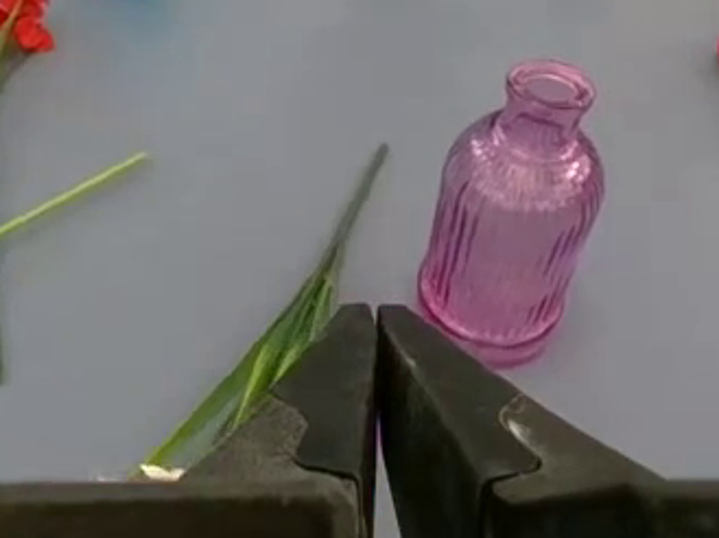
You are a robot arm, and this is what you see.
Would you be wrong to say the pink vase at column 523, row 173 is in neither the centre nor the right of the picture? Yes.
To get the pink vase at column 523, row 173 out of the picture by the longest sideways route, do I slide it right or left? Left.
